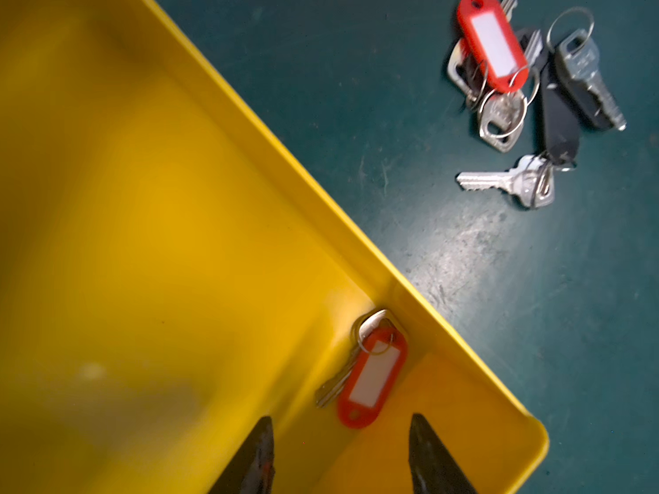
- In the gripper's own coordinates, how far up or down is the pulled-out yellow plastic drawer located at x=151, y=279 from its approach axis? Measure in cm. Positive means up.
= 2.0
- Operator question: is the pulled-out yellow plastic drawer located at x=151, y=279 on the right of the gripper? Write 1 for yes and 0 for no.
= 0
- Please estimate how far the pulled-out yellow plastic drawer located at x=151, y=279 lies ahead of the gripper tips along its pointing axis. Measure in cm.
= 4.3
